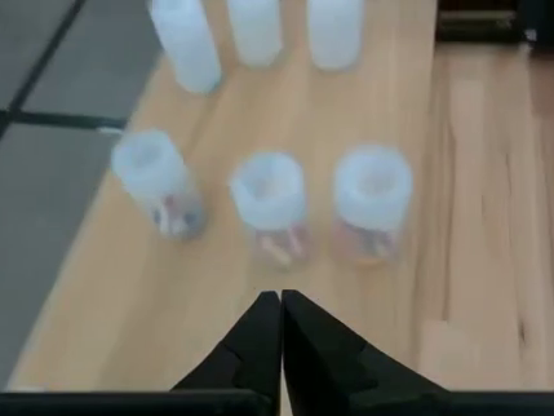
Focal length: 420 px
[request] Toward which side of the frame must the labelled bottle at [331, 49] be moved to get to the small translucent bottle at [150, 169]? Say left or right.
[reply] Left.
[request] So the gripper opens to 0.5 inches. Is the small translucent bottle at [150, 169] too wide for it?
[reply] Yes.
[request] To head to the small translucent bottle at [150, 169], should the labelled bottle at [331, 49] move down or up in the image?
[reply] Down.
